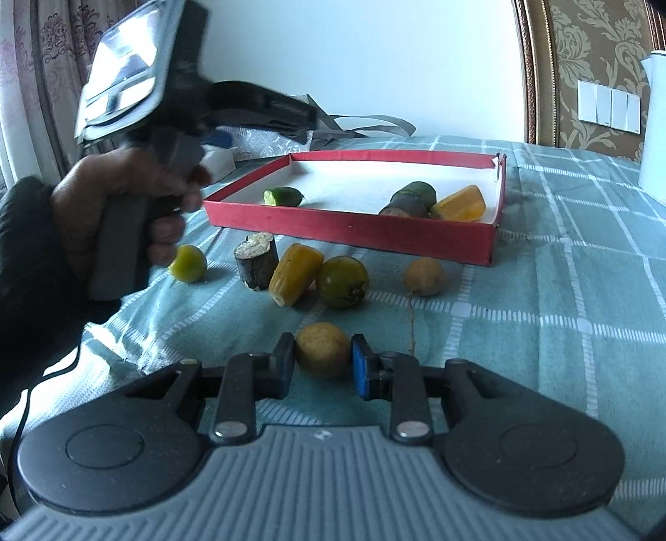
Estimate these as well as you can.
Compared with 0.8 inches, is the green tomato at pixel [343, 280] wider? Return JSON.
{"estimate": true}
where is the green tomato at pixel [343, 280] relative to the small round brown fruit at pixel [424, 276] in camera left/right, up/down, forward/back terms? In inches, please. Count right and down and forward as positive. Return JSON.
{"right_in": -2.1, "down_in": 0.1, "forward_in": 0.0}
